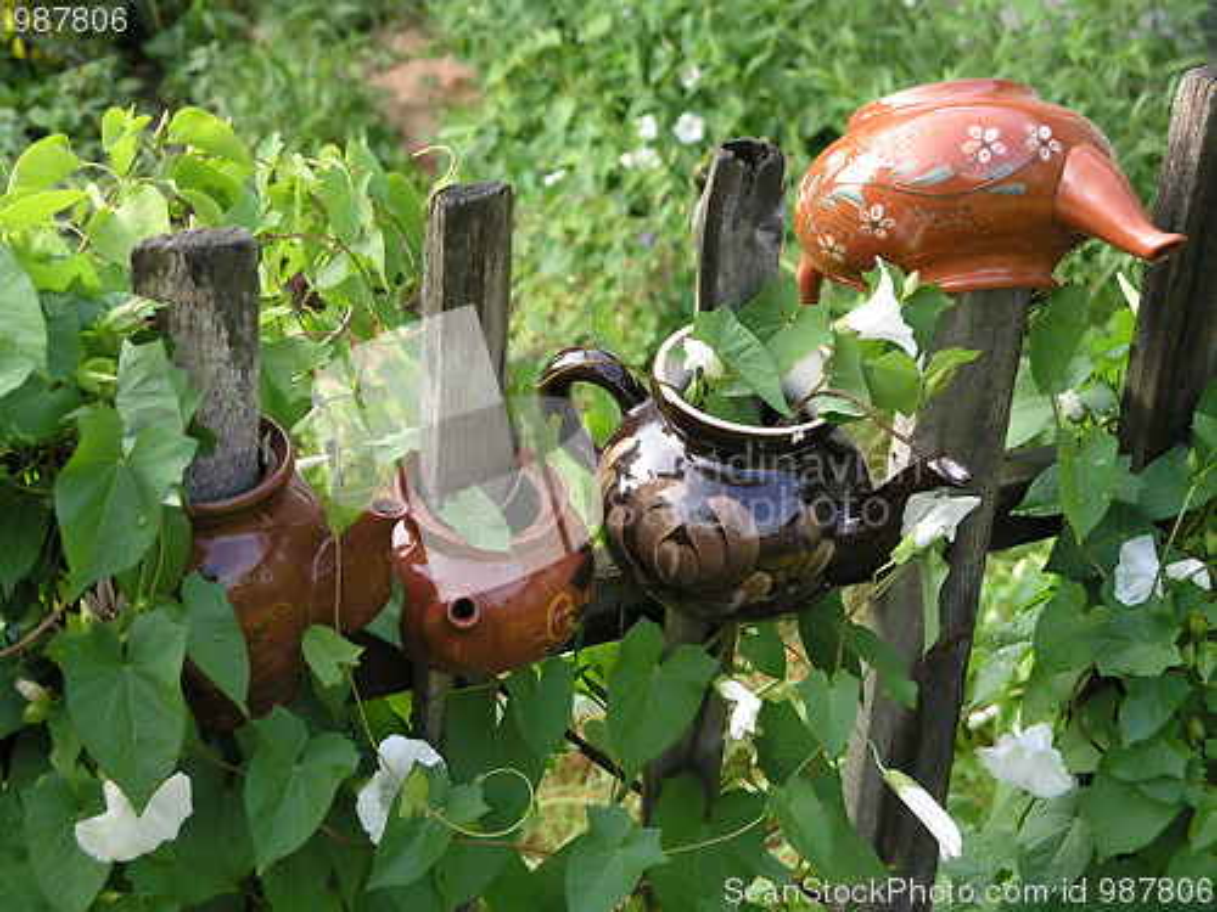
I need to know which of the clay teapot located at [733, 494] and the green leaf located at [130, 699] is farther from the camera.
Farther: the clay teapot
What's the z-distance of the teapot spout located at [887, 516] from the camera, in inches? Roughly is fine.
Approximately 46 in.
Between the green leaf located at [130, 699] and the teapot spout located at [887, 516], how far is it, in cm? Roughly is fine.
About 44 cm apart.
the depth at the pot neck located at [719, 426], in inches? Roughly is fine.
I'd estimate 45 in.
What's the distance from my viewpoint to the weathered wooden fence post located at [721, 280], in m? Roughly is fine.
Around 1.16 m.
